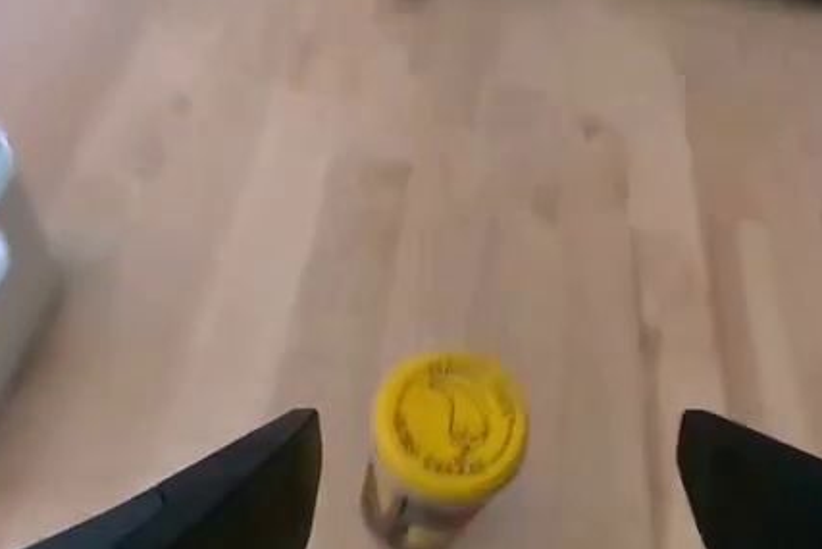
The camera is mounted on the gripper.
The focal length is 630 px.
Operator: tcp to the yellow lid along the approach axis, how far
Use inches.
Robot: 3.1 inches.
